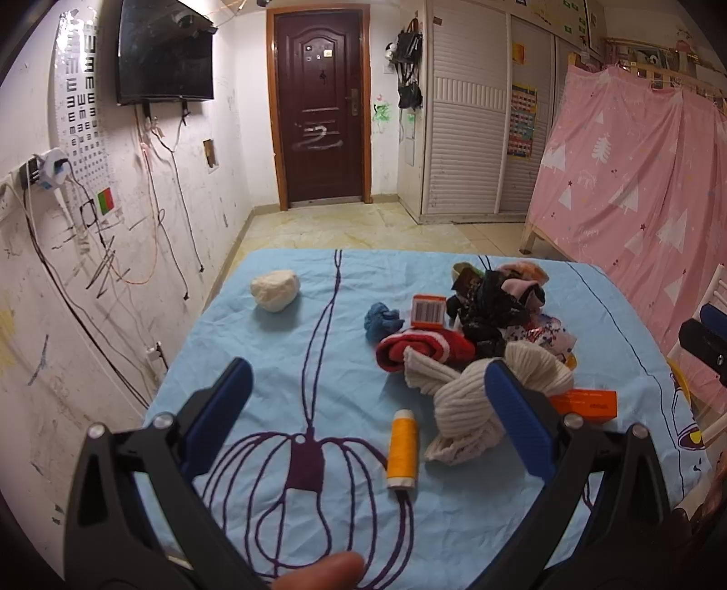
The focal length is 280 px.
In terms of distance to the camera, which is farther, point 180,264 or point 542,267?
point 180,264

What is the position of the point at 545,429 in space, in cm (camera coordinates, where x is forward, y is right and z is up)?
(6.3, 5.2, -4.2)

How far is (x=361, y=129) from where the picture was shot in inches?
89.71

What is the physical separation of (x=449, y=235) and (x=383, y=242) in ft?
1.758

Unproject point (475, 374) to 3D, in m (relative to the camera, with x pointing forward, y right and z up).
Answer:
(0.150, 0.062, -0.051)

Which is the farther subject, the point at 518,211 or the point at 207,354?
the point at 518,211

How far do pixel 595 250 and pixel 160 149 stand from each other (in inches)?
88.46

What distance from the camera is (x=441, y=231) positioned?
2.161 m

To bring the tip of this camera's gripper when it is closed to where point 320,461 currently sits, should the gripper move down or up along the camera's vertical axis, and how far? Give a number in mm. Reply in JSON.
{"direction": "down", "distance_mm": 83}

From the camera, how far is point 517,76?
5.209 feet

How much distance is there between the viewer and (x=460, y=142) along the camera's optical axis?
188.1 cm

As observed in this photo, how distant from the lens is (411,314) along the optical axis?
20.1 cm

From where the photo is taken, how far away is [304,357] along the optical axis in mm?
237

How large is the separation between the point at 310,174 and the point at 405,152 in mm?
905

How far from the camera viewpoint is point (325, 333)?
263mm

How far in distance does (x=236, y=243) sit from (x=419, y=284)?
78.17 inches

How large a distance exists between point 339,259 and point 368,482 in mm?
279

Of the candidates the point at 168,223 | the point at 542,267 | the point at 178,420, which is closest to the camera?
the point at 178,420

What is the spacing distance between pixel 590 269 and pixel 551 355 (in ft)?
1.063

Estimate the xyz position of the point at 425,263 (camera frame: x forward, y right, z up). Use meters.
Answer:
(0.362, 0.076, 0.031)

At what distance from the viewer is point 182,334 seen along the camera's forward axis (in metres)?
1.025

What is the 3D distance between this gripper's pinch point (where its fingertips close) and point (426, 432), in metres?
0.096

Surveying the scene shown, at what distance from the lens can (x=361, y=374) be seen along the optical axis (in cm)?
22.4

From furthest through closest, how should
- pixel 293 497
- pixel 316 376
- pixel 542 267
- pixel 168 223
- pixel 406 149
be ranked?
pixel 406 149, pixel 168 223, pixel 542 267, pixel 316 376, pixel 293 497

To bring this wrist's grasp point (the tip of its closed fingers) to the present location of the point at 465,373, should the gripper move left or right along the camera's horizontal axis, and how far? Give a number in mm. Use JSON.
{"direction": "right", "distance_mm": 59}

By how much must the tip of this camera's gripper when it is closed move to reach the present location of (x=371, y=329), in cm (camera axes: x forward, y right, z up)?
(11.9, 0.4, -0.3)

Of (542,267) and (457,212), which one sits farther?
(457,212)
